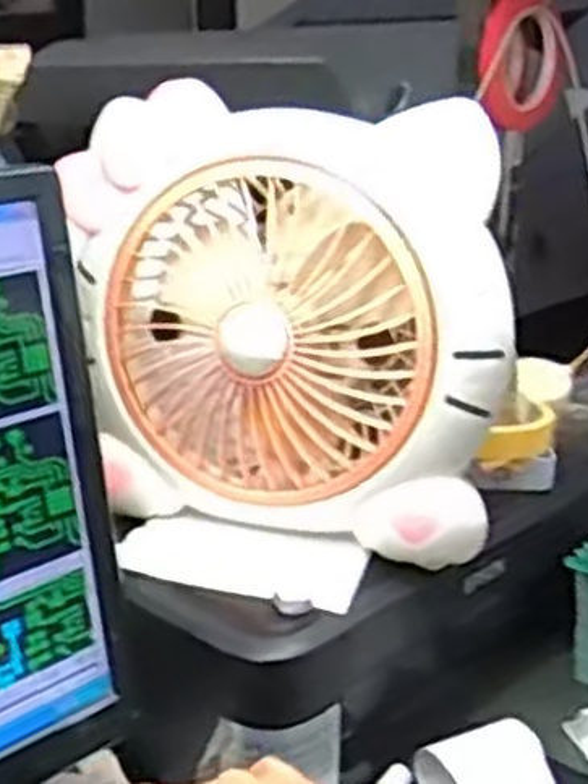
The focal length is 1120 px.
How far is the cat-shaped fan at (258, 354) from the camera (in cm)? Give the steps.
Opposite edges: (426, 102), (426, 570)
True span: about 27.2 cm
Span in the image = 570 - 102 = 468 px
Depth = focal length * true span / span in the image = 1120 * 27.2 / 468 = 65.1 cm
